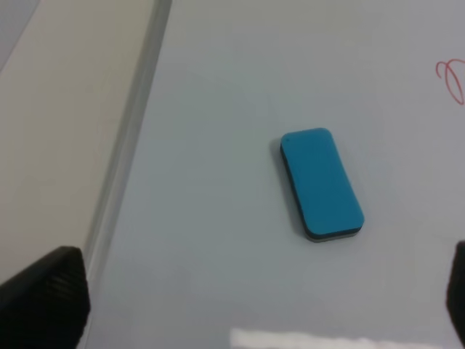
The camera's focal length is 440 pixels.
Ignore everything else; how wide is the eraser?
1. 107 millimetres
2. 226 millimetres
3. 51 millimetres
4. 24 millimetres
3.
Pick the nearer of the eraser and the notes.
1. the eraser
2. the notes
1.
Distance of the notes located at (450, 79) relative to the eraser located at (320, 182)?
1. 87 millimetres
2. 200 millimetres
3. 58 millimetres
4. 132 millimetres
2.
